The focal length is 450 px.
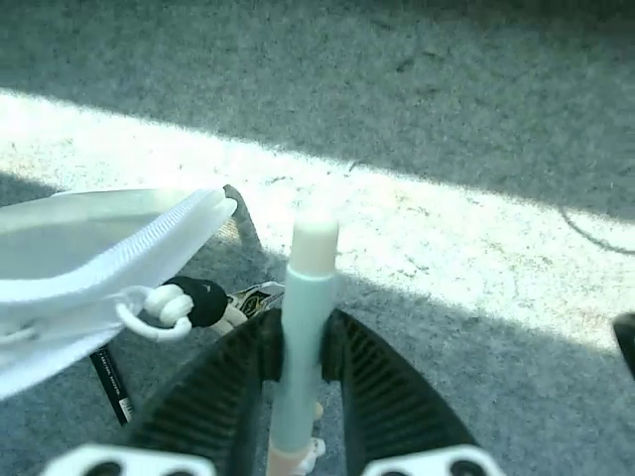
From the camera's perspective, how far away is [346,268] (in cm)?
28.5

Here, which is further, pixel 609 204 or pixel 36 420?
pixel 36 420

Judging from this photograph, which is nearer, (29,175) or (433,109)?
(433,109)

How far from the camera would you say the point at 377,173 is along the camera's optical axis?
0.948 feet

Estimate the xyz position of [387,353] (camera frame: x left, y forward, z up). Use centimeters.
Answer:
(-1.4, 10.8, -2.8)

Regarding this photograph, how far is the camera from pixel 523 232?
0.273 metres

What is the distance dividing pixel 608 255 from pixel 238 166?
23.7 centimetres

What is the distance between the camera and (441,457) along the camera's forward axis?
7.4 centimetres

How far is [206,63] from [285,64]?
0.056 m

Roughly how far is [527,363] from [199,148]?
0.249 meters

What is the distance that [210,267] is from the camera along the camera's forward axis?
0.297m

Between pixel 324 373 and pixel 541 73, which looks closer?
pixel 324 373

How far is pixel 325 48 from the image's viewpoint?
0.992ft

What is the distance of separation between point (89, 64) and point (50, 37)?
0.042 meters

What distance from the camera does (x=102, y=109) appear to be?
319 millimetres

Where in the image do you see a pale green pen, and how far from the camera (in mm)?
(306,298), 116 mm

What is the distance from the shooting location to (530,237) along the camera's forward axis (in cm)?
27.2

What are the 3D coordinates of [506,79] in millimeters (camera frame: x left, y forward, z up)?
(-112, 284, 100)

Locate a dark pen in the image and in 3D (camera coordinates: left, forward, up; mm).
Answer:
[107,381], at (142, 289, -92)
